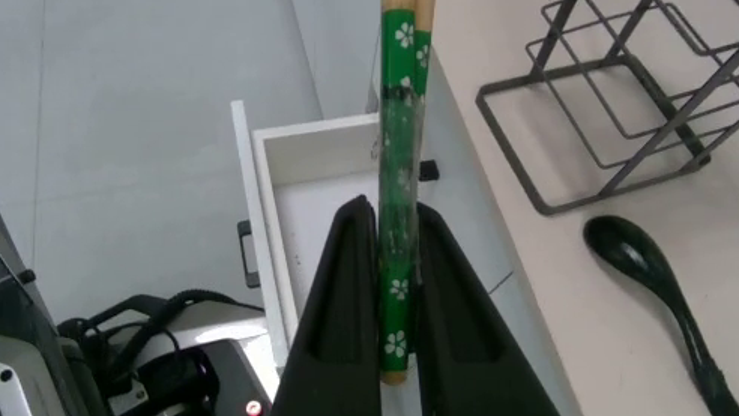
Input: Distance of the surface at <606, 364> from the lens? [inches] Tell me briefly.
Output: The z-distance from the camera to the surface at <606, 364> is 12.5 in.
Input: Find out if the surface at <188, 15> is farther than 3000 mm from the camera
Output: No
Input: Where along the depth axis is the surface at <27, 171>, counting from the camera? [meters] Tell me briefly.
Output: From the viewpoint of this photo, the surface at <27, 171> is 1.229 m away.
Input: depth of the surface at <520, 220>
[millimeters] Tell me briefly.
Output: The distance between the lens and the surface at <520, 220> is 360 mm.
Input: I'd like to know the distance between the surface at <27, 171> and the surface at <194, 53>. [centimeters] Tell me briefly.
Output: The surface at <27, 171> and the surface at <194, 53> are 53.8 cm apart.
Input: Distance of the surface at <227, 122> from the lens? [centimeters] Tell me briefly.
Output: The z-distance from the camera to the surface at <227, 122> is 128.8 cm.
